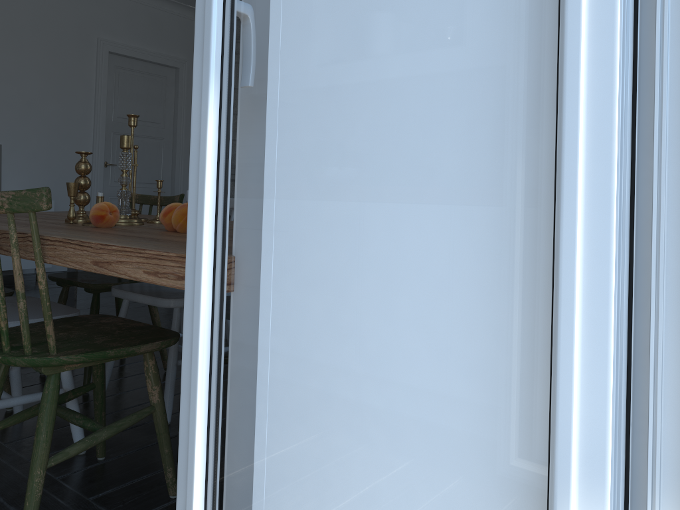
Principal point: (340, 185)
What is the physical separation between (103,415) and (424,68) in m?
15.7

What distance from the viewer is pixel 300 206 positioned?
53.2 feet

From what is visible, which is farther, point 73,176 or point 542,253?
point 542,253

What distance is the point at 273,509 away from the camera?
44.8ft

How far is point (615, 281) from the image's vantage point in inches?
19.1

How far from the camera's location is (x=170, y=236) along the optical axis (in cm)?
147

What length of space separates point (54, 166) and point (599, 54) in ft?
20.5

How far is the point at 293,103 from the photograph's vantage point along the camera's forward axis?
16088 mm

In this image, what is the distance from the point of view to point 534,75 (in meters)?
16.4

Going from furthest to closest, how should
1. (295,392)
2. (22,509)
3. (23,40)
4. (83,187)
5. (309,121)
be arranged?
(309,121), (295,392), (23,40), (83,187), (22,509)

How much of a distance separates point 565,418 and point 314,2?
52.8 feet

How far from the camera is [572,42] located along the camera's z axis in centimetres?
50

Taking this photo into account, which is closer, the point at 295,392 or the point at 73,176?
the point at 73,176

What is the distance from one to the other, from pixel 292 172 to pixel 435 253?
184 inches

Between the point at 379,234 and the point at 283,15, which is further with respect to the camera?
the point at 379,234

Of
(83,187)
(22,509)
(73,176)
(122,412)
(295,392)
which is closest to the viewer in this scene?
(22,509)

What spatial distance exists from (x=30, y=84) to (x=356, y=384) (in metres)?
12.2

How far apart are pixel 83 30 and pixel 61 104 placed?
2.74 feet

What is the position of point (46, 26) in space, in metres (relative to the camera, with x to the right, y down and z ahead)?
(-2.93, -1.58, 5.84)

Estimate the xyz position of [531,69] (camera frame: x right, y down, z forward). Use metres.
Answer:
(5.35, -3.24, 16.34)

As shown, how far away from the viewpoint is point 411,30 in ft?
53.7

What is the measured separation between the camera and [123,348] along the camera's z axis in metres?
1.42

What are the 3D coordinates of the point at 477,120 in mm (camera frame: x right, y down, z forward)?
(3923, -1853, 16728)
